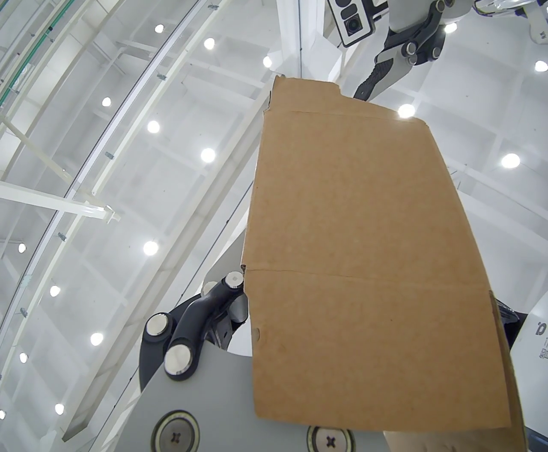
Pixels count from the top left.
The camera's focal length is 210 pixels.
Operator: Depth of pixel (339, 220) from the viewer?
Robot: 6.9 centimeters
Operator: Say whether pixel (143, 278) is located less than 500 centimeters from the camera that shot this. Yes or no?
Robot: yes
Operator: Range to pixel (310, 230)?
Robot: 6.7 centimeters
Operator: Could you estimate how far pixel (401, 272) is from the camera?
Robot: 6.0 centimeters
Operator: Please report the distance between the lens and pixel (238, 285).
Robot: 8.3 centimeters
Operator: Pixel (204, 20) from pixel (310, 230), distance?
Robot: 440.8 centimeters
